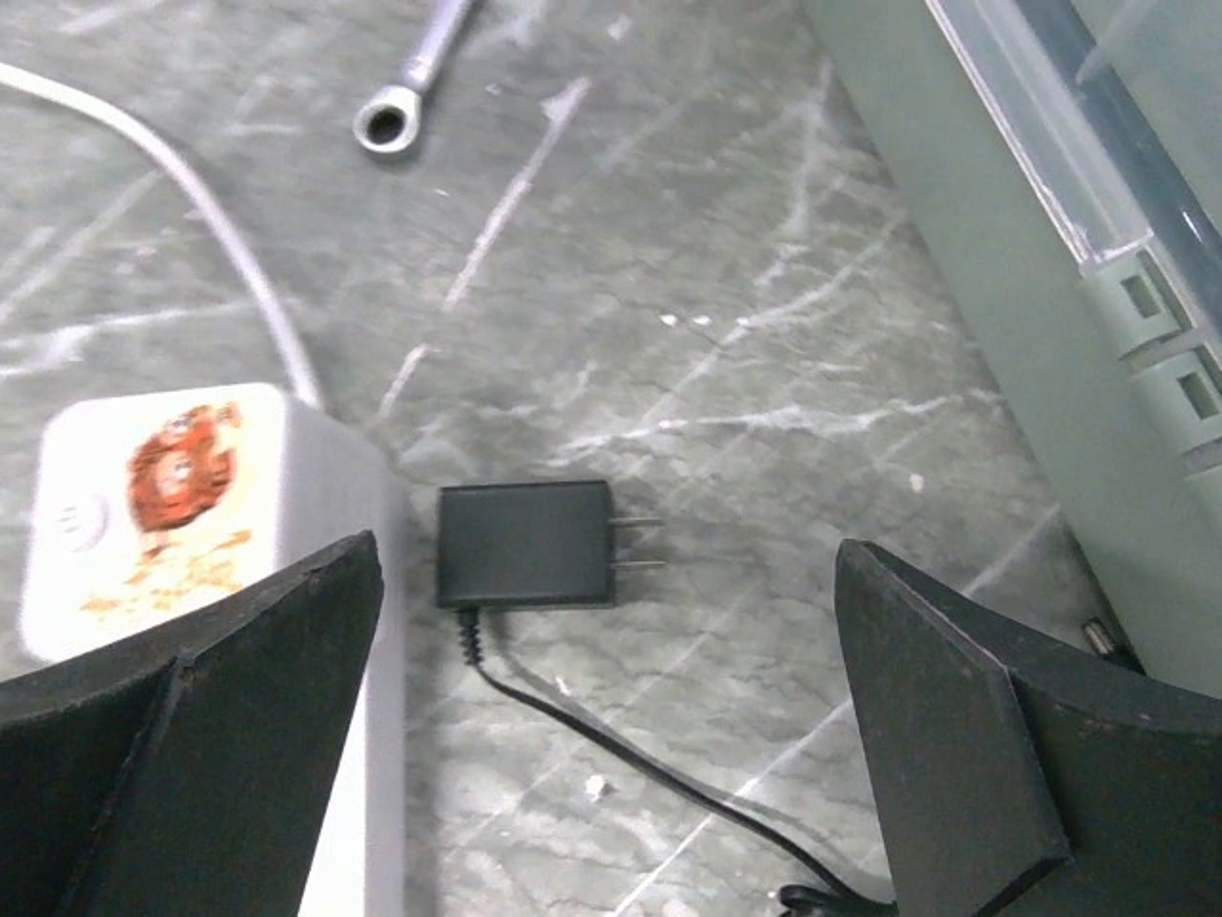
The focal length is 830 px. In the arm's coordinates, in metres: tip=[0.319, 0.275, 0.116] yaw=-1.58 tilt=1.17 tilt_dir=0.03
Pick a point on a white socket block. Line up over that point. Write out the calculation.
White socket block: pixel (201, 482)
Going straight down, the gripper lands at: (652, 618)
Offset right in the image ~ -0.085 m
Offset up in the image ~ 0.018 m
Image right, in the arm's axes = (cos(yaw), sin(yaw)) = (cos(-1.58), sin(-1.58)) = (-0.009, -1.000)
Image up, in the arm's axes = (-sin(yaw), cos(yaw)) = (1.000, -0.009)
Move = offset right * image right + offset up * image up = -0.085 * (-0.009, -1.000) + 0.018 * (1.000, -0.009) = (0.019, 0.085) m
Target = tip + move = (0.319, 0.275) + (0.019, 0.085) = (0.338, 0.360) m
Length of the move = sqrt(0.019**2 + 0.085**2) = 0.087 m
Lined up to begin with (within 0.02 m)? 0.087 >= 0.02, so no
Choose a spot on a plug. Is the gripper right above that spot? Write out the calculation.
Plug: pixel (522, 533)
Going straight down, the gripper lands at: (652, 618)
Offset right in the image ~ -0.034 m
Offset up in the image ~ 0.021 m
Image right, in the arm's axes = (cos(yaw), sin(yaw)) = (cos(-1.58), sin(-1.58)) = (-0.009, -1.000)
Image up, in the arm's axes = (-sin(yaw), cos(yaw)) = (1.000, -0.009)
Move = offset right * image right + offset up * image up = -0.034 * (-0.009, -1.000) + 0.021 * (1.000, -0.009) = (0.021, 0.034) m
Target = tip + move = (0.319, 0.275) + (0.021, 0.034) = (0.340, 0.309) m
Length of the move = sqrt(0.021**2 + 0.034**2) = 0.040 m
Lined up (within 0.02 m)? 0.040 >= 0.02, so no
